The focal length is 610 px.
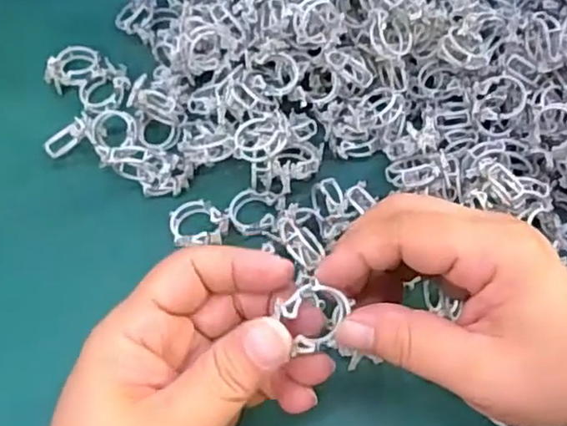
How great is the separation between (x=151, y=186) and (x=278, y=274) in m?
0.130

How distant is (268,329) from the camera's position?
216 millimetres

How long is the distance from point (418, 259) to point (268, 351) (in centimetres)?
6.0

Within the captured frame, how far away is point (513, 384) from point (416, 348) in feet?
0.113

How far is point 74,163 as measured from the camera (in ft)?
1.211

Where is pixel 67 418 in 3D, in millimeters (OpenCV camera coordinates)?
(-70, 67, 224)

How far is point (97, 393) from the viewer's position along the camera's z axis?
223 mm

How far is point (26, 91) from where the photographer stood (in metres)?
0.397

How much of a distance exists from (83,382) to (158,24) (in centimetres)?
24.9

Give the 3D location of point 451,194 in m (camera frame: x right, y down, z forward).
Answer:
(0.088, -0.010, 0.308)

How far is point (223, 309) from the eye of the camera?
251 millimetres

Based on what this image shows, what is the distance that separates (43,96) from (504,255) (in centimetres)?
30.5

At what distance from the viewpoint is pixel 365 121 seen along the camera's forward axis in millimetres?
340

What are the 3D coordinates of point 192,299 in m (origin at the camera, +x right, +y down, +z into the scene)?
(-0.032, 0.031, 0.240)

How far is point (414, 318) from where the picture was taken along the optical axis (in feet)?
0.728

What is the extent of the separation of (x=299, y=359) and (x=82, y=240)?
0.167 meters

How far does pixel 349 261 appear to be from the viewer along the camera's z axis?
0.225m

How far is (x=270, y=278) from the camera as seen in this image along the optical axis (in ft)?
0.794
